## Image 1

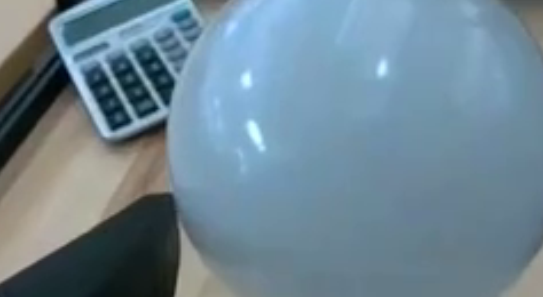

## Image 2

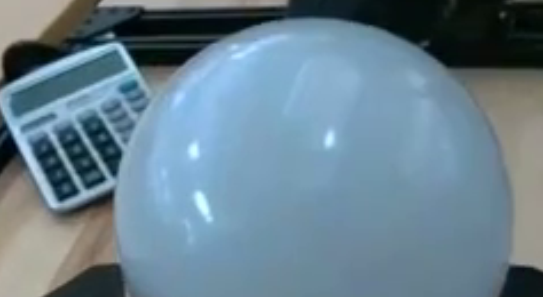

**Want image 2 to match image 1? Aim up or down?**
down

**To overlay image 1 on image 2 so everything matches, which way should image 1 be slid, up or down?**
down

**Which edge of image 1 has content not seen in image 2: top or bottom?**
bottom

